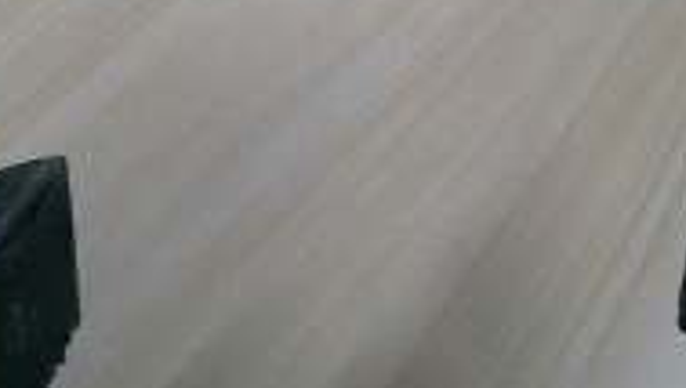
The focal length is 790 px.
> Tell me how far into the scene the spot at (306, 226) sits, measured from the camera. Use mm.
The spot at (306, 226) sits about 149 millimeters away.
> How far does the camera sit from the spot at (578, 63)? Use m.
Estimated at 0.175 meters.
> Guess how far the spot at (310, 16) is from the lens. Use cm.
Around 17.0 centimeters.
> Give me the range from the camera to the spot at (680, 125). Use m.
I'd estimate 0.172 meters.
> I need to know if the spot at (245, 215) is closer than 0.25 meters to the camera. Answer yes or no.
Yes.
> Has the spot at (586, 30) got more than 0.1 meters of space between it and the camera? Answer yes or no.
Yes.
